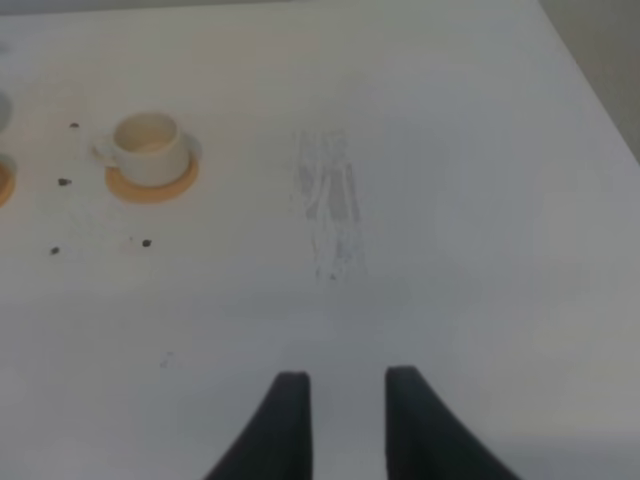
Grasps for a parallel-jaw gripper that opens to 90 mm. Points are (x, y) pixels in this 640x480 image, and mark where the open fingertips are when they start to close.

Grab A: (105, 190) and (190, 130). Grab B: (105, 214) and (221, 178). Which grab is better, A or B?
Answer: A

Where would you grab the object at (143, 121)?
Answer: [[90, 178], [199, 142]]

